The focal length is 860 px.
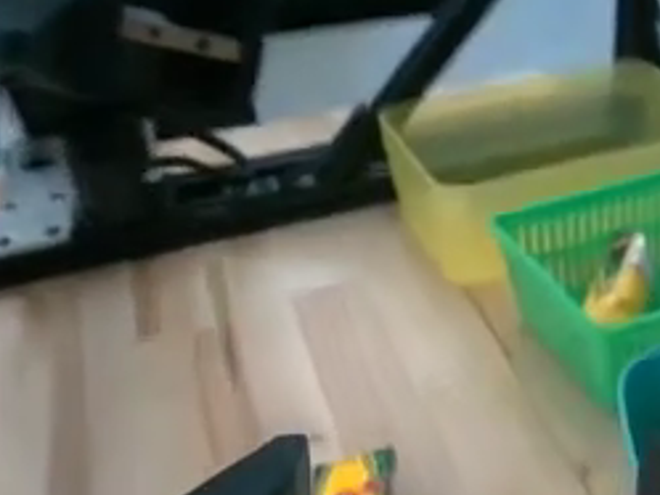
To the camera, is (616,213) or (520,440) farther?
(616,213)

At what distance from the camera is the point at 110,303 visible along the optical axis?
1.691ft

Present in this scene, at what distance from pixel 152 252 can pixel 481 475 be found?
28.2 centimetres

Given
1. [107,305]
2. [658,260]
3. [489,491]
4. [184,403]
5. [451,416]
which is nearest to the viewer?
[489,491]

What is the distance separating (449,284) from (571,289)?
69 mm

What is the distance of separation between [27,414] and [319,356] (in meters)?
0.147

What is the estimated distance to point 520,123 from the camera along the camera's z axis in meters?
0.572

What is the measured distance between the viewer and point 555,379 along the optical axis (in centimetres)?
40.2

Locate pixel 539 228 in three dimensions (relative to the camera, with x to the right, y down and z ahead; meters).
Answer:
(0.109, -0.009, 0.438)

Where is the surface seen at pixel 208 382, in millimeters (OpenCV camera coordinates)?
(-61, 69, 437)

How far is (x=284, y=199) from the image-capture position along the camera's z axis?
563mm

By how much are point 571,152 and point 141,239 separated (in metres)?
0.291

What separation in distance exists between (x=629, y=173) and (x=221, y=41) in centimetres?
22.6

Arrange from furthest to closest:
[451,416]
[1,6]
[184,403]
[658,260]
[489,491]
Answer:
[658,260]
[184,403]
[451,416]
[489,491]
[1,6]

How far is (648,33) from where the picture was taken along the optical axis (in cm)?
56.0

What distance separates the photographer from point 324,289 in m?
0.497

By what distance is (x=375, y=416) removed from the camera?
39.7cm

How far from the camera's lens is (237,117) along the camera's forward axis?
389mm

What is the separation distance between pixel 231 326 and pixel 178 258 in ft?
0.298

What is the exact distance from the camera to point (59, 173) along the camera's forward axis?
0.605m

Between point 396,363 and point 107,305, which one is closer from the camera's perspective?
point 396,363

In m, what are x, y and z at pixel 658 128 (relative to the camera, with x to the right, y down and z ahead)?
(0.212, -0.077, 0.544)
